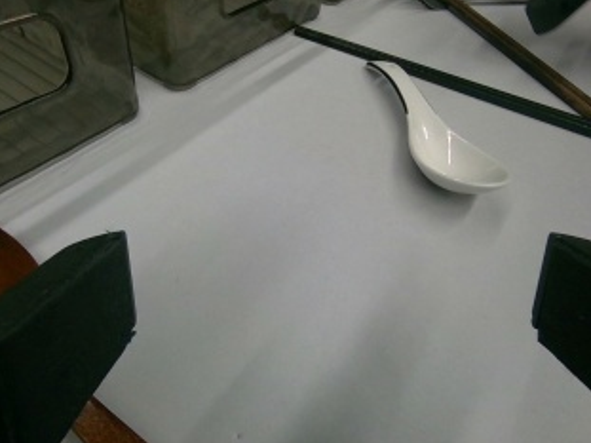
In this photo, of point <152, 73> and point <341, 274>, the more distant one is point <152, 73>.
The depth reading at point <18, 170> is 173 millimetres.
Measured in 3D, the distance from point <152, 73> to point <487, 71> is 230 millimetres.
